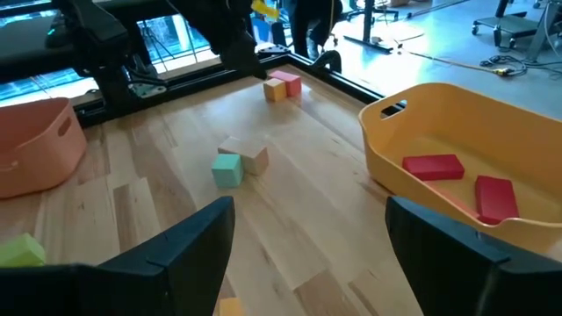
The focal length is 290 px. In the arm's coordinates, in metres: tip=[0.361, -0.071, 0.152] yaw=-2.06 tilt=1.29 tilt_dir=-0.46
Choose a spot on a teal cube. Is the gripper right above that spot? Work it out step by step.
Teal cube: at (227, 168)
Where the gripper would land: below the image
Error right in the image ≈ -0.095 m
Error up in the image ≈ 0.189 m
Image right, in the arm's axes = (cos(yaw), sin(yaw)) = (cos(-2.06), sin(-2.06)) = (-0.470, -0.883)
Image up, in the arm's axes = (-sin(yaw), cos(yaw)) = (0.883, -0.470)
Move = error right × image right + error up × image up = -0.095 × (-0.470, -0.883) + 0.189 × (0.883, -0.470) = (0.212, -0.005) m
New position = tip + move = (0.361, -0.071) + (0.212, -0.005) = (0.573, -0.076) m
Distance to move = √(0.212² + (-0.005)²) = 0.212 m
Lined up (within 0.02 m)? 0.212 ≥ 0.02, so no
